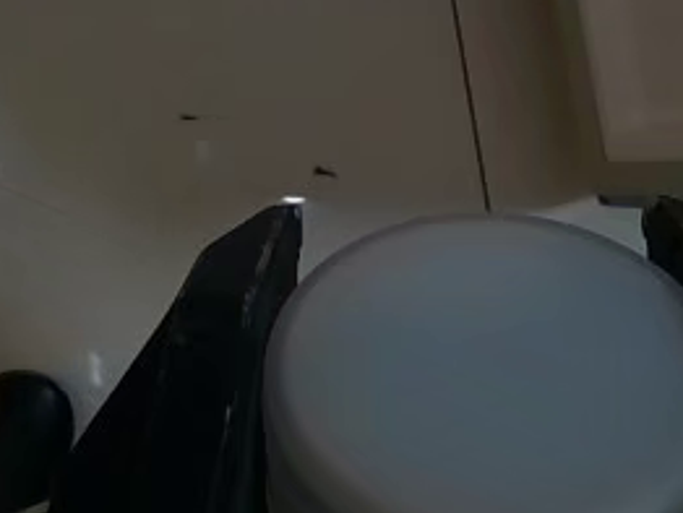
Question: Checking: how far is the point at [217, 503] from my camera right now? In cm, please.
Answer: In this image, the depth of the point at [217, 503] is roughly 6.8 cm.

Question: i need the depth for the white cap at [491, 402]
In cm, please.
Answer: Looking through the camera, the white cap at [491, 402] is about 7.6 cm away.

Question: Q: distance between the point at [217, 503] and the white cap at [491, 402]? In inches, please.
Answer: The white cap at [491, 402] lies at a distance from the point at [217, 503] of about 0.8 in.

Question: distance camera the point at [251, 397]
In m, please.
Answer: In camera coordinates, the point at [251, 397] has a depth of 0.078 m.

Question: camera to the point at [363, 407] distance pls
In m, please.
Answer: The z-distance from the camera to the point at [363, 407] is 0.076 m.

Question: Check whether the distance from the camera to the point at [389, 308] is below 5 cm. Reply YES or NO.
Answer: NO.

